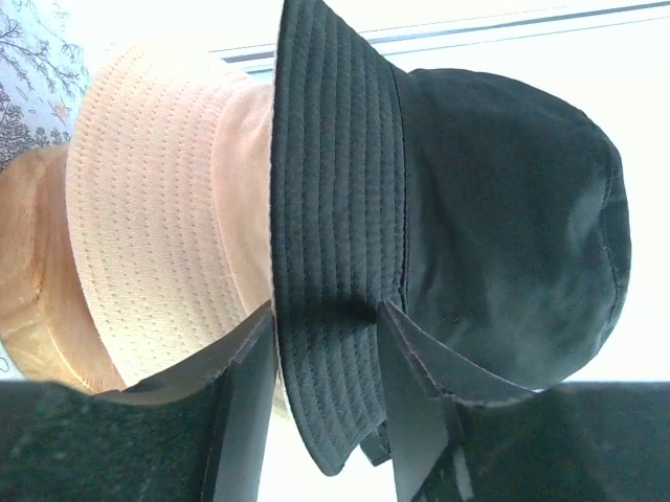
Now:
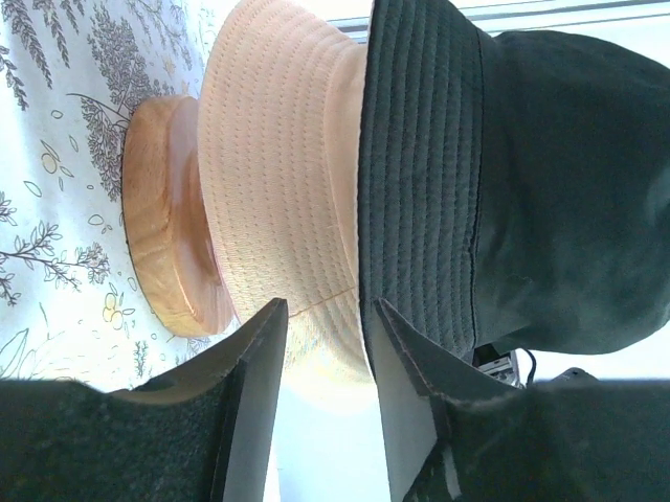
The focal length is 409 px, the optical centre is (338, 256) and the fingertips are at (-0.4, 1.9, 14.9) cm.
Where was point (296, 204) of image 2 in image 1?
[183, 255]
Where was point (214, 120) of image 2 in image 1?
[85, 171]
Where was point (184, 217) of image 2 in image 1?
[65, 283]
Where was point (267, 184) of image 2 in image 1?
[149, 236]
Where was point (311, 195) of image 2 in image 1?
[199, 244]
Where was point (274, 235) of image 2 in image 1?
[161, 291]
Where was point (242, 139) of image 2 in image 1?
[120, 189]
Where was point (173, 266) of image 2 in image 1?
[50, 339]
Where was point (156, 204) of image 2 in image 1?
[24, 274]
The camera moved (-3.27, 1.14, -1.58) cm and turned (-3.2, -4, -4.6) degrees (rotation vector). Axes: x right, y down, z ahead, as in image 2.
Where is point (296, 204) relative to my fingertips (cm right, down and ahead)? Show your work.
Same point in image 1: (183, 255)
Lens distortion: small
Without the rotation = (183, 255) rotated by (3.2, 4, 4.6) degrees = (216, 221)
Disparity in x = 216 - 296 = -80 px
Pixels from centre = 216 - 338 = -122 px
Depth = (focal length × move right - pixels from centre × move ahead) / disparity = (409 × (-3.27) - (-122) × (-1.58)) / (-80) = (-1337.43 - 192.76) / (-80) = -1530.19 / (-80) = 19.1 cm
Right of the camera = (x - centre x) × depth / focal length = (296 - 338) × 19.1 / 409 = -2.0 cm
Down from the camera = (y - centre y) × depth / focal length = (204 - 256) × 19.1 / 409 = -2.4 cm
Offset = (right, down, depth) - fingertips = (-2.0, -2.4, 19.1) - (-0.4, 1.9, 14.9) = (-1.6, -4.3, 4.2) cm
Would the fingertips close on that exact spot? no
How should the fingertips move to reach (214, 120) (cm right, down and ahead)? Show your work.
Same point in image 1: (85, 171)
Lens distortion: small
Without the rotation = (85, 171) rotated by (3.2, 4, 4.6) degrees = (128, 132)
Disparity in x = 128 - 214 = -86 px
Pixels from centre = 128 - 338 = -210 px
Depth = (focal length × move right - pixels from centre × move ahead) / disparity = (409 × (-3.27) - (-210) × (-1.58)) / (-86) = (-1337.43 - 331.8) / (-86) = -1669.23 / (-86) = 19.4 cm
Right of the camera = (x - centre x) × depth / focal length = (214 - 338) × 19.4 / 409 = -5.9 cm
Down from the camera = (y - centre y) × depth / focal length = (120 - 256) × 19.4 / 409 = -6.5 cm
Offset = (right, down, depth) - fingertips = (-5.9, -6.5, 19.4) - (-0.4, 1.9, 14.9) = (-5.5, -8.4, 4.5) cm
Would the fingertips close on that exact spot? no
